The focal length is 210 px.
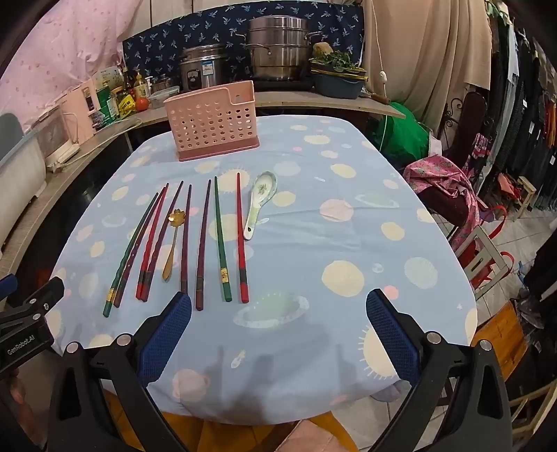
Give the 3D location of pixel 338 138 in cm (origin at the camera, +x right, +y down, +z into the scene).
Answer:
(14.1, -23.2, 47.6)

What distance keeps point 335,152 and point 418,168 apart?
648 mm

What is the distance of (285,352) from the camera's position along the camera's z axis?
0.574 ft

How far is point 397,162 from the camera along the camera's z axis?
0.89 m

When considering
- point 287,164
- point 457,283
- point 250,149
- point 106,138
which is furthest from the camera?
point 106,138

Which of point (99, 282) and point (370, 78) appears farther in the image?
point (370, 78)

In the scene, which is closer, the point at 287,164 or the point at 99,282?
the point at 99,282

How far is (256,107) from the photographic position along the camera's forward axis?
2.127 feet

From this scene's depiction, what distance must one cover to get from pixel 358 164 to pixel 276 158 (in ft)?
0.53

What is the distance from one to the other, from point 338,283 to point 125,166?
0.58m

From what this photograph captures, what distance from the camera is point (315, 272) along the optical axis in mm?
232

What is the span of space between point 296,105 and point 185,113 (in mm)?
430

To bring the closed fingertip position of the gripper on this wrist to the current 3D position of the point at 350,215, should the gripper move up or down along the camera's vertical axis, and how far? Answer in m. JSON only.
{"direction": "up", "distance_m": 0.062}

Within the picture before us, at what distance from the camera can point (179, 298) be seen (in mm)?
99

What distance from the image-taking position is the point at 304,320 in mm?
196

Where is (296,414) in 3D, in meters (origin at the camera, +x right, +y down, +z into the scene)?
(0.014, 0.153, 0.135)

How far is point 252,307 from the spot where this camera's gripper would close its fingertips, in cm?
9.1

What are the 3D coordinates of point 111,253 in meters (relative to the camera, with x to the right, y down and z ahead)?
(-0.255, 0.030, 0.253)

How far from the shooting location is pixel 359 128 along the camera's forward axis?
80.5cm

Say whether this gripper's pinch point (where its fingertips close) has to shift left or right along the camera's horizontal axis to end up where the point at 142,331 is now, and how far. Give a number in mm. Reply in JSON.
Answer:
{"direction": "left", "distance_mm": 59}

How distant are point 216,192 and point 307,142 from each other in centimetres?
24.6

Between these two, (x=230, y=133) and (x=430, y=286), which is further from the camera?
(x=230, y=133)

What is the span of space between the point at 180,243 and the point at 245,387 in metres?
0.20

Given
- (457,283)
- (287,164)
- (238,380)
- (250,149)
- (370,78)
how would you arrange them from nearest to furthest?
(238,380) < (457,283) < (287,164) < (250,149) < (370,78)

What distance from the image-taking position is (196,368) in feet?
0.53

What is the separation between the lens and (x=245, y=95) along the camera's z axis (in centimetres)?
39.5

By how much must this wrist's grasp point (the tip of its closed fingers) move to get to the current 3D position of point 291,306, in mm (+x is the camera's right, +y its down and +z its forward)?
(10, 36, 77)
